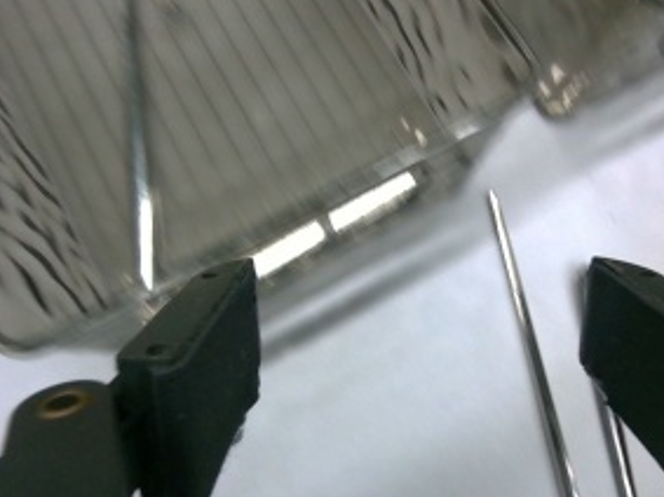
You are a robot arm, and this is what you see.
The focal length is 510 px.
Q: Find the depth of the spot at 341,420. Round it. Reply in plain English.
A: The range from the camera to the spot at 341,420 is 19 cm.
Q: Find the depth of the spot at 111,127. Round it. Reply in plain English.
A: The range from the camera to the spot at 111,127 is 22 cm.
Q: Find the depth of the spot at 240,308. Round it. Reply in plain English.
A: The range from the camera to the spot at 240,308 is 9 cm.
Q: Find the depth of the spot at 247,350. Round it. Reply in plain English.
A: The range from the camera to the spot at 247,350 is 9 cm.
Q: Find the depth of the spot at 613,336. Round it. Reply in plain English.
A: The range from the camera to the spot at 613,336 is 9 cm.
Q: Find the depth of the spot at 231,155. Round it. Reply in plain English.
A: The range from the camera to the spot at 231,155 is 21 cm.
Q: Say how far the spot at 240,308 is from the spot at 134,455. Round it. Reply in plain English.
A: In the real scene, the spot at 240,308 and the spot at 134,455 are separated by 3 cm, point to point.
